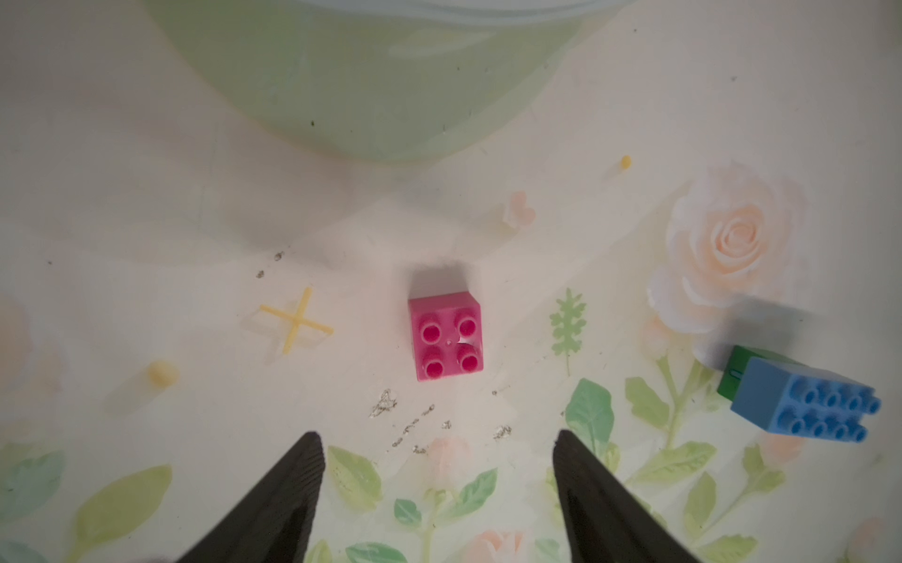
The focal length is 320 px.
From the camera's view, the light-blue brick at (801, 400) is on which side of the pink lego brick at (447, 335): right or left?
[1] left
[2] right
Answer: 2
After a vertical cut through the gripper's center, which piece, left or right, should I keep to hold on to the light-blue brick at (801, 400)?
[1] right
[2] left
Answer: 1
